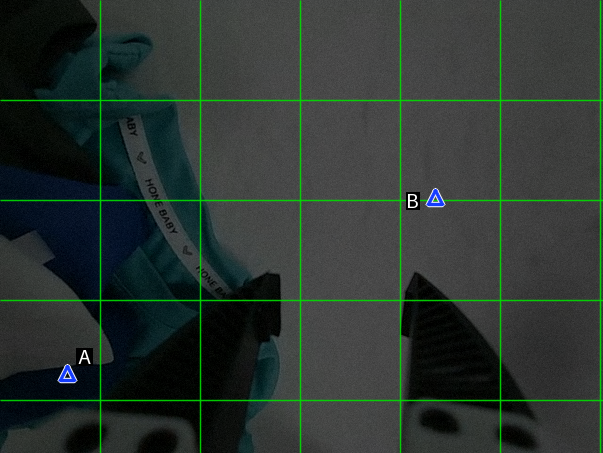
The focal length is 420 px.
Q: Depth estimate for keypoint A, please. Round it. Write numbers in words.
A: twenty centimetres
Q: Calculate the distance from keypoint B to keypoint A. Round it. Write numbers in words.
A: nineteen centimetres
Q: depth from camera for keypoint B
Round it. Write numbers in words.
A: twenty-one centimetres
